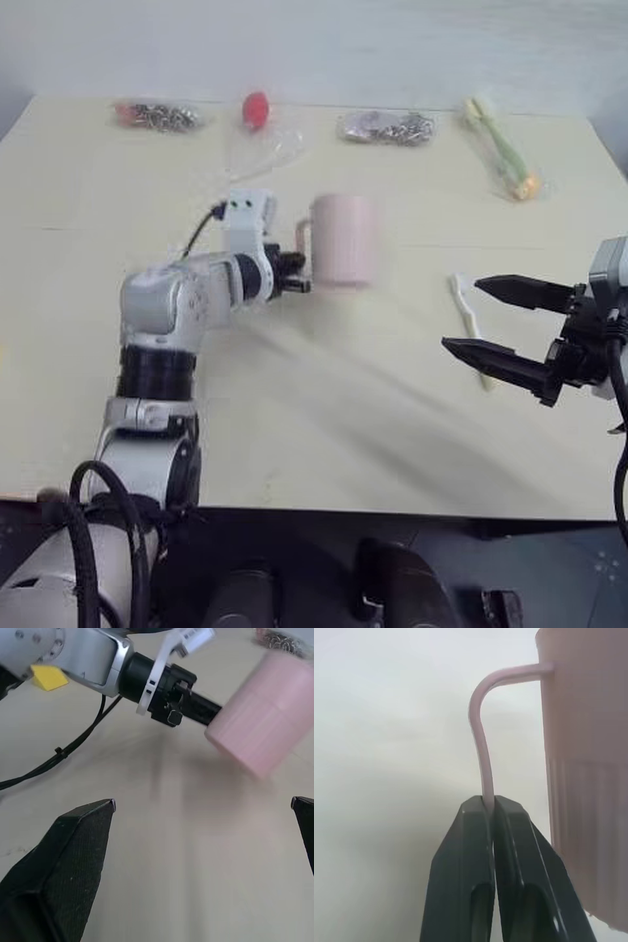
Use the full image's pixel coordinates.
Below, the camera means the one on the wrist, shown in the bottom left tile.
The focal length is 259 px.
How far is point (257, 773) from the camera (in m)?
0.23
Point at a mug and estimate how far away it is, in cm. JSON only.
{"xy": [269, 713], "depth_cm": 20.8}
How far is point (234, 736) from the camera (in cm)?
21.6
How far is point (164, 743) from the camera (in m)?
0.38
